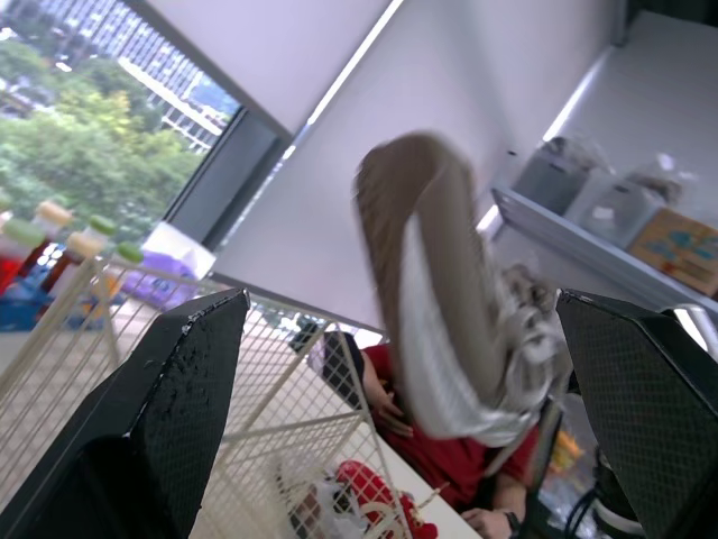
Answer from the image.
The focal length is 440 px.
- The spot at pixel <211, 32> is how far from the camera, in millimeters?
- Around 881mm.
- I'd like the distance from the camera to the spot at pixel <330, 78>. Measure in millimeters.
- Around 1131mm.
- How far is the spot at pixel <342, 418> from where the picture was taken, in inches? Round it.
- Around 15in.
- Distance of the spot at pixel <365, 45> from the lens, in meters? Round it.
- Around 1.15m.
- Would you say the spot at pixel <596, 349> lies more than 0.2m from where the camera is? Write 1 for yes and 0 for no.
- 0
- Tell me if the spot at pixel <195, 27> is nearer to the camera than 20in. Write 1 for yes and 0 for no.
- 0
